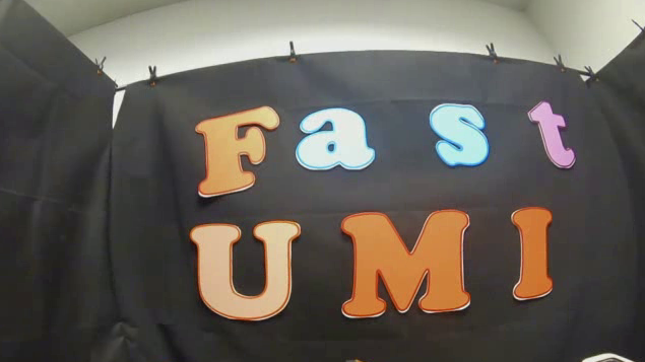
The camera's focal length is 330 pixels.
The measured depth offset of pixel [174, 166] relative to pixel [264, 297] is 7.3 inches.
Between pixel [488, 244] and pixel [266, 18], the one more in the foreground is pixel [488, 244].
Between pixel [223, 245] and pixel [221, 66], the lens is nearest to pixel [223, 245].
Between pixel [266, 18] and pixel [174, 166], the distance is 58.9 inches.
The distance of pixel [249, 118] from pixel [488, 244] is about 32.5 inches.
